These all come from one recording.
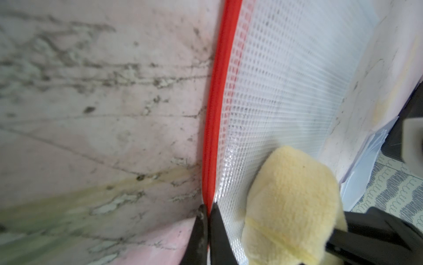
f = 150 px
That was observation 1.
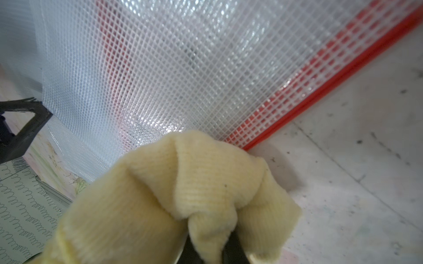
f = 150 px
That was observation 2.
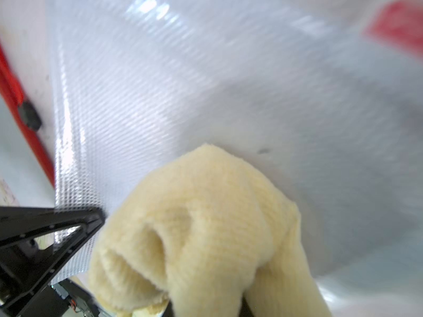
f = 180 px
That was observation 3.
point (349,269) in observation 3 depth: 0.08 m
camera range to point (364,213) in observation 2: 0.09 m
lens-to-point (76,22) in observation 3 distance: 0.08 m
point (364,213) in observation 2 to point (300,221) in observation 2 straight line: 0.04 m
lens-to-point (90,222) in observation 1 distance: 0.06 m
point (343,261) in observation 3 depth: 0.08 m
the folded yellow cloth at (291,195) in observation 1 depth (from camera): 0.09 m
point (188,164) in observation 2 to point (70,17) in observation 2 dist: 0.13 m
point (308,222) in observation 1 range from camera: 0.08 m
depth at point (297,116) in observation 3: 0.06 m
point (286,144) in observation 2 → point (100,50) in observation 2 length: 0.14 m
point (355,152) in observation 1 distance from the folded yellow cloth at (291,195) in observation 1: 0.30 m
